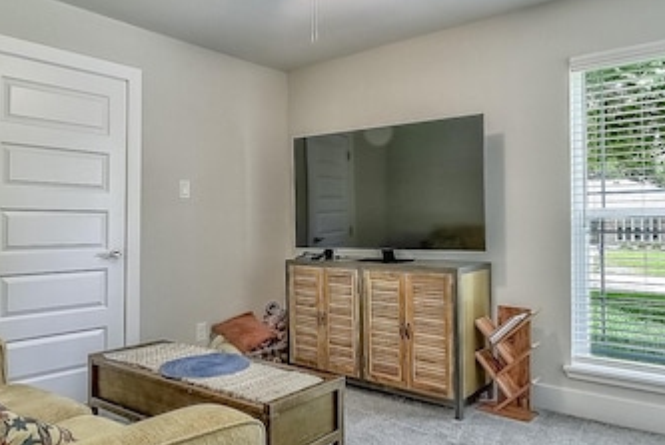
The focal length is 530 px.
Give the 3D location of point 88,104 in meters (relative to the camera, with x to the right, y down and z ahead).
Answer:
(-1.43, -0.70, 3.17)

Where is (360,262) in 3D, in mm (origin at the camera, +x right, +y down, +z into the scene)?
(183, 251, 3382)

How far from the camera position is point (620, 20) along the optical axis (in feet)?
9.11

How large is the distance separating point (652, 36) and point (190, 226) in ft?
9.80

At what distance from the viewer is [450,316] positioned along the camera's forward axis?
2972mm

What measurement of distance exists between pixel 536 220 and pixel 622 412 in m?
1.11

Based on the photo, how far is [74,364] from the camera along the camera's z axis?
3.11 metres

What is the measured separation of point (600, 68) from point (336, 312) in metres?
2.11

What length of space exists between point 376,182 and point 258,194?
1.10m

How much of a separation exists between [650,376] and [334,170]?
7.35 ft

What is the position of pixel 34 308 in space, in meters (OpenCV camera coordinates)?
(-1.62, 0.47, 2.97)

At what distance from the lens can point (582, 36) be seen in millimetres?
2905

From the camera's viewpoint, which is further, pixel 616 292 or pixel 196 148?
pixel 196 148

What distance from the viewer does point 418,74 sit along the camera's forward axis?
3.59 metres

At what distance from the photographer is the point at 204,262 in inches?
150

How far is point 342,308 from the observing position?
343cm

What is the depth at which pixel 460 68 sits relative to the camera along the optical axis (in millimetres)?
3391

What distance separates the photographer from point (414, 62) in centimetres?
361

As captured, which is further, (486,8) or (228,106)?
(228,106)

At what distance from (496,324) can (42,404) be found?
7.55 ft
